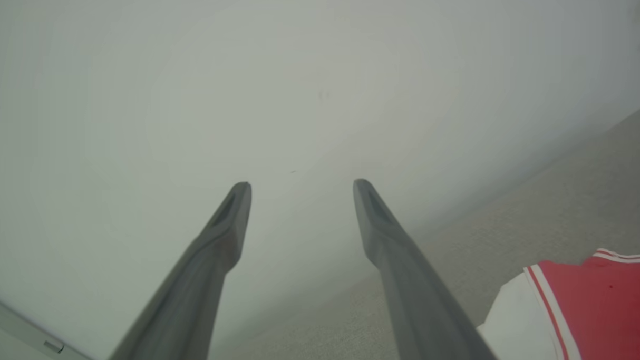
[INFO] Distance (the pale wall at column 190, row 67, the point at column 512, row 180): 66.3 centimeters
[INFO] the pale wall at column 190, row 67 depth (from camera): 36.7 centimeters
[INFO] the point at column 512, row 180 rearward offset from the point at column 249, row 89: 16.8 centimeters
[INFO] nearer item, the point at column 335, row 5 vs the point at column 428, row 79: the point at column 335, row 5
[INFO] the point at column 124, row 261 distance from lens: 46.8 centimeters
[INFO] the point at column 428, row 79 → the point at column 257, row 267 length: 48.1 centimeters
